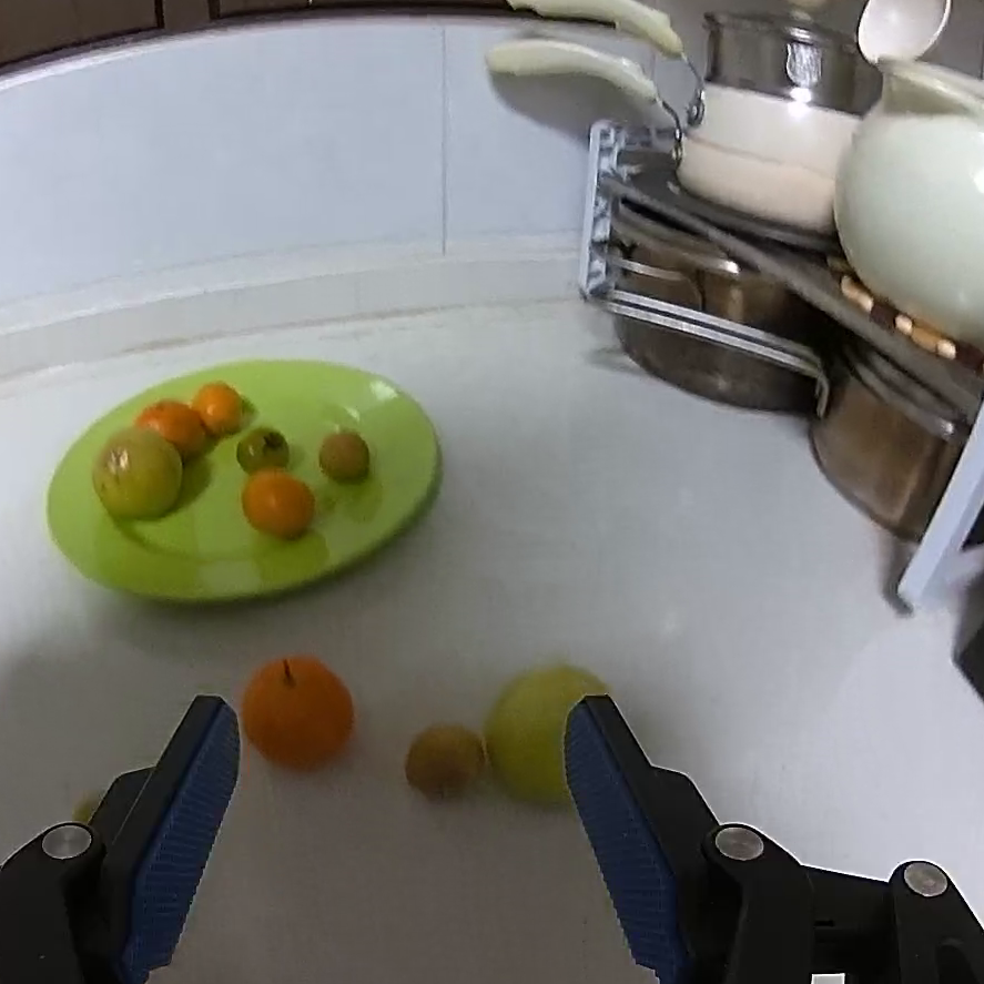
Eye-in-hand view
Q: The green plate at (382,516) doesn't move. Which way, right or left, does the yellow-green apple need to travel in the image to reach it?
A: Left
Q: Is the small brown fruit at (445,760) narrow enough for the fingers, given they open to 1 cm? (yes/no)
A: No
Q: With respect to the image's vertical axis, is the green plate at (382,516) displaced down or up from the yellow-green apple?
A: Up
